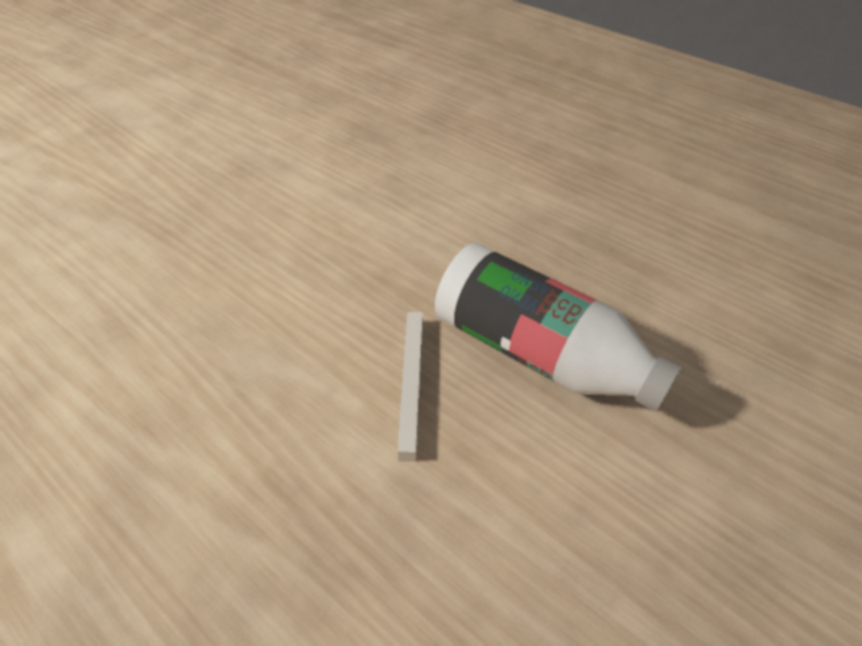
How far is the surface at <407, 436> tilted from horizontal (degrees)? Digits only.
0
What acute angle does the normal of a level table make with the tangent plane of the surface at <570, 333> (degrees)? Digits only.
57
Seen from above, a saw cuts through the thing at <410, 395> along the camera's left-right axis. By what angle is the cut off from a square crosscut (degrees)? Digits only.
2
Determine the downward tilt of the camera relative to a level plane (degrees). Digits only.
50
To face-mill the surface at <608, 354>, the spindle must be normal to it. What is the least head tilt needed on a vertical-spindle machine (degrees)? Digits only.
44
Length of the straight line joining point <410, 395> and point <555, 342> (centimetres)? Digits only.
9.3
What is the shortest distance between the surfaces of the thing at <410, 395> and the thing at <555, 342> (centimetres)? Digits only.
1.1
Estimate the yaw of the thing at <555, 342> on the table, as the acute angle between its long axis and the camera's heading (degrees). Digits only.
53
